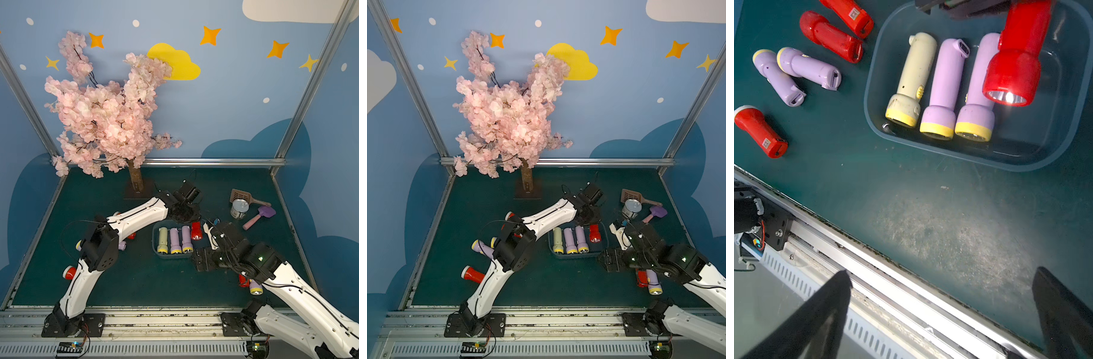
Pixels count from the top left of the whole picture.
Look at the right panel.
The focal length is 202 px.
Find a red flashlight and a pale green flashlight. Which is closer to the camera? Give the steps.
Red flashlight: pixel (1018, 59), depth ≈ 17.0 cm
Pale green flashlight: pixel (912, 81), depth ≈ 27.8 cm
Comparison: 17.0 < 27.8
Closer: red flashlight
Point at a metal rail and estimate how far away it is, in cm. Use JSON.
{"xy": [871, 258], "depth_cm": 32.3}
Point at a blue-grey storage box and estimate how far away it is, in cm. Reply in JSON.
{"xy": [1084, 93], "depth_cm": 18.3}
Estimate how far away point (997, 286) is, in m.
0.259
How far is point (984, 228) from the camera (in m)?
0.269
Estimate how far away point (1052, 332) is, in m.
0.082
